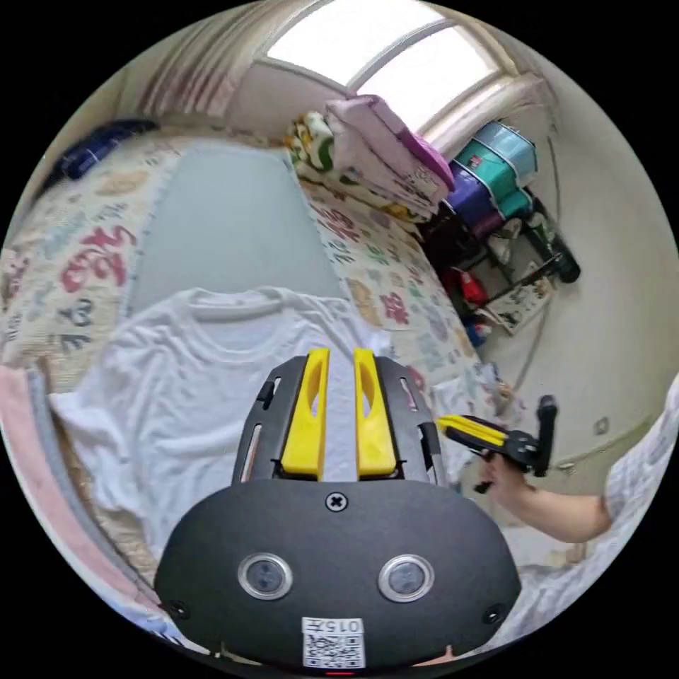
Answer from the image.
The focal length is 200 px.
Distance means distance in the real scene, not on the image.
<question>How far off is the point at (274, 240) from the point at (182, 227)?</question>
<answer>22.9cm</answer>
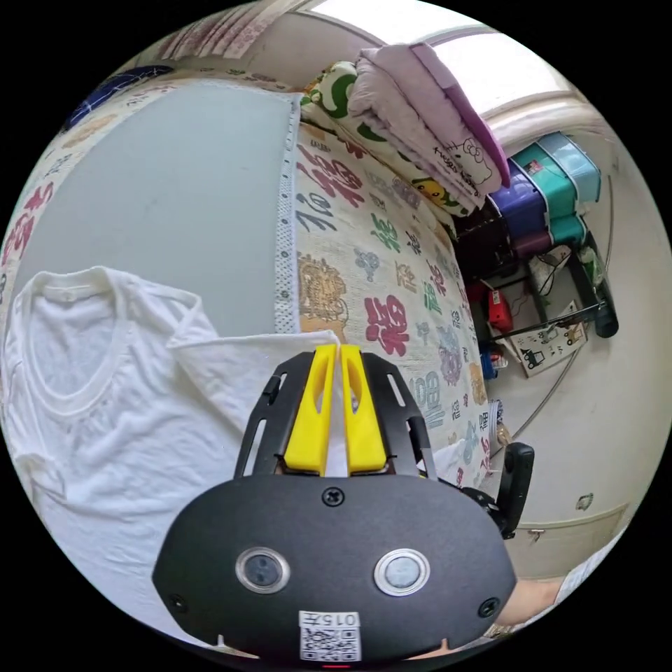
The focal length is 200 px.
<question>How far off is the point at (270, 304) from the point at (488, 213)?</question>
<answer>140.9cm</answer>
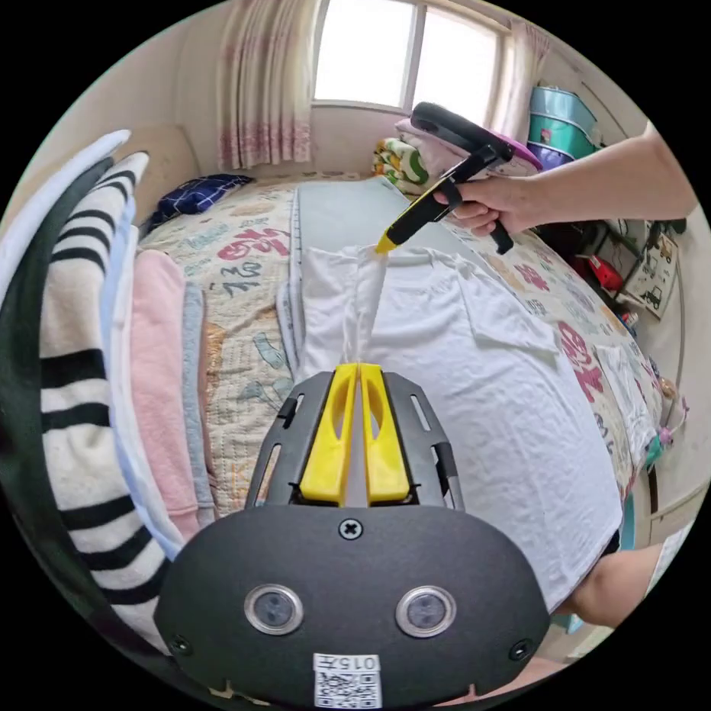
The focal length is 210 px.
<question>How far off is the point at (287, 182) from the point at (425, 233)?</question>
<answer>104.1cm</answer>
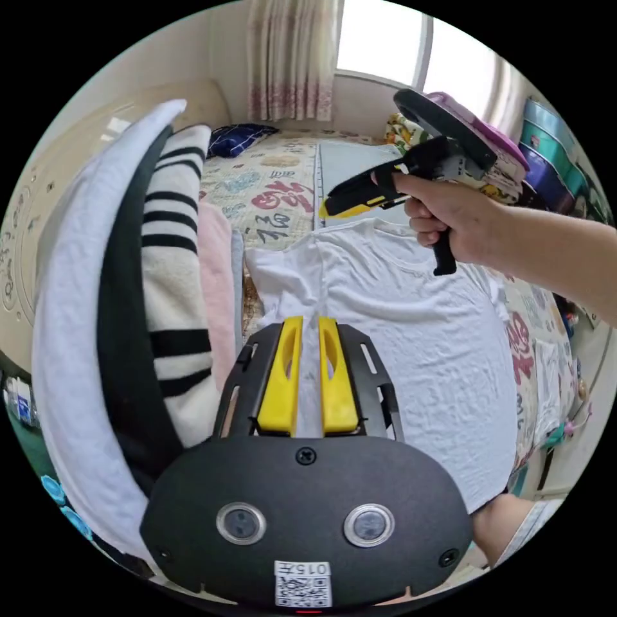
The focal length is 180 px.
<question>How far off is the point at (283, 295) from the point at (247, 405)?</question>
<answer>28.4cm</answer>
